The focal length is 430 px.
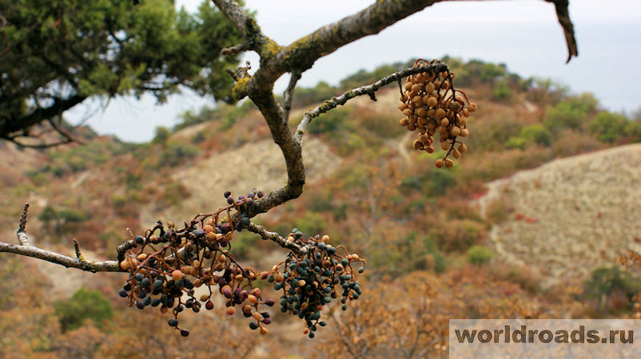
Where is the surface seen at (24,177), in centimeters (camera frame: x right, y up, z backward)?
(-1998, 13, -2878)

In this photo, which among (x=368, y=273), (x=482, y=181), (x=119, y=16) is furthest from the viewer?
(x=482, y=181)

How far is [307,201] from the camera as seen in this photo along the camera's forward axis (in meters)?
20.1

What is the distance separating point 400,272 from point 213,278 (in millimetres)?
13043

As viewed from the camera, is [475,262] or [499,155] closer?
[475,262]

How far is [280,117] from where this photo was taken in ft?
4.55

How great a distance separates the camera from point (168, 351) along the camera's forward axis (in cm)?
776

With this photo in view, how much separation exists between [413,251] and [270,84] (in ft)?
46.4

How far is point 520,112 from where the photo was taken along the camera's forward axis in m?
26.5

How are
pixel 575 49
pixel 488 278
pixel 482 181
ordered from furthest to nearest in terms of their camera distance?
pixel 482 181, pixel 488 278, pixel 575 49

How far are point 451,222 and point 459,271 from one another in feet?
11.7

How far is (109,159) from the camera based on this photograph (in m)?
31.2

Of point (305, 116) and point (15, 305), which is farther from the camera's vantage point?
point (15, 305)

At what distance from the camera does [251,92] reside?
4.19 ft

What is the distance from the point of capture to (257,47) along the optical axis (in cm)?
145

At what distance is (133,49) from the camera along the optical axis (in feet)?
24.6

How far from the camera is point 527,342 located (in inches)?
225

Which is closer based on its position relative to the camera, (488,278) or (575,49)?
(575,49)

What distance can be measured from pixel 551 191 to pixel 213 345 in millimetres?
16967

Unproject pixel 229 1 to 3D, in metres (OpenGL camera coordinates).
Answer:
(-0.35, 0.68, -1.63)

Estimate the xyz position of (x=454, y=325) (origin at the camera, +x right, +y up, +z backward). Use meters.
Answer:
(2.03, -2.22, -6.47)

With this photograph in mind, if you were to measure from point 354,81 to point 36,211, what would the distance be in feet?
81.0

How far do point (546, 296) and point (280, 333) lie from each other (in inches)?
326
